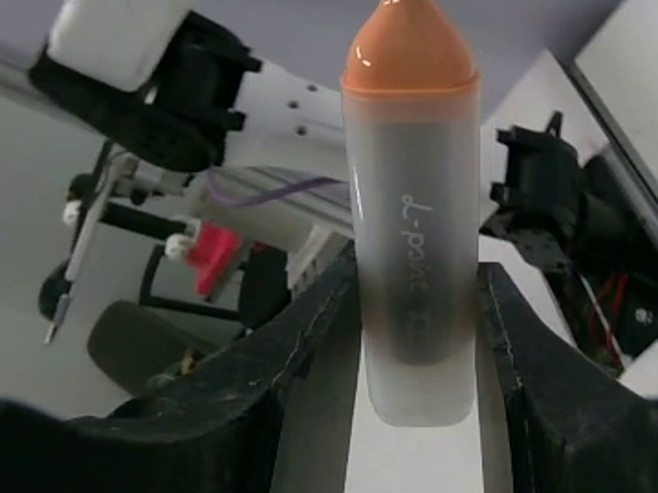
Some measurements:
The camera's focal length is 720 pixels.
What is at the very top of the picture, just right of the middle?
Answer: The orange tapered top of a translucent tube
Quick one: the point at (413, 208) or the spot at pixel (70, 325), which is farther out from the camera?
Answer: the spot at pixel (70, 325)
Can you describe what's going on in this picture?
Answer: A black gripper holds up a translucent, tube-like object with an orange top and handwriting on its side. Behind it are white and black mechanical parts, a purple cable and a small red item, with pale surfaces around them.
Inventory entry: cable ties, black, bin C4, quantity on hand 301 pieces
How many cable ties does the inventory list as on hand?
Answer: 301 pieces
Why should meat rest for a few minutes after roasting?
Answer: Resting helps the meat hold on to its juices when it is sliced.
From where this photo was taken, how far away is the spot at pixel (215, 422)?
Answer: 7 cm
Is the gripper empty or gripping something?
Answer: It is gripping something between its black fingers.
